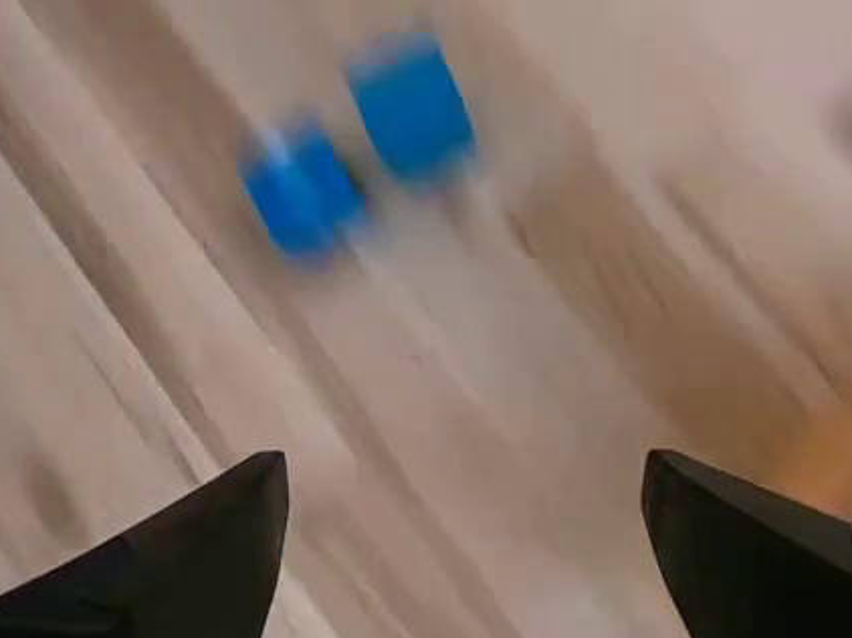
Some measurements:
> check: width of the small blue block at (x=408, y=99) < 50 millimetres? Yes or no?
yes
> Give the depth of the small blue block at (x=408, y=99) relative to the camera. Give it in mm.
195 millimetres
